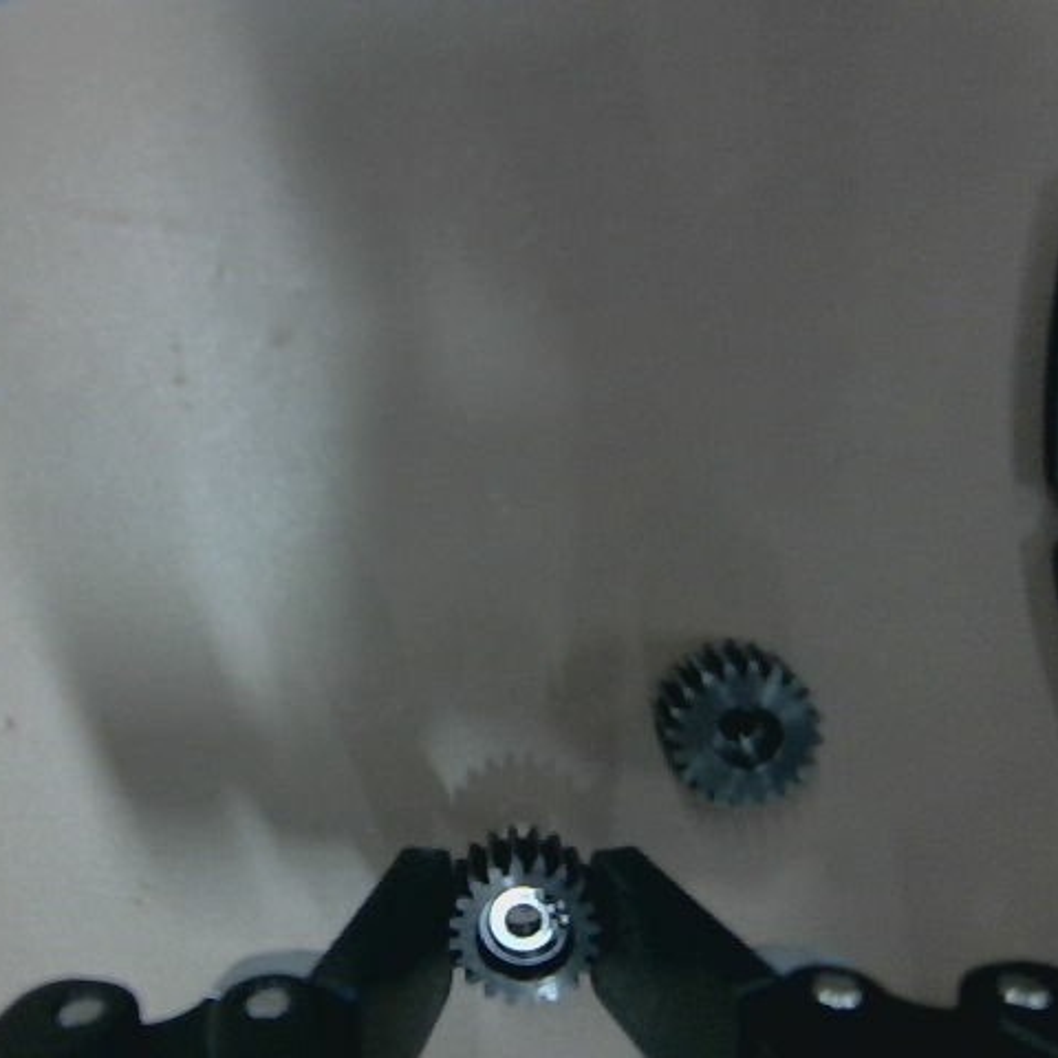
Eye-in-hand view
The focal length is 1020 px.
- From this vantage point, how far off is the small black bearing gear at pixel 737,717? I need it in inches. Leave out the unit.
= 5.7
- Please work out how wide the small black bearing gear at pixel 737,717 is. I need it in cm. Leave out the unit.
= 2.3
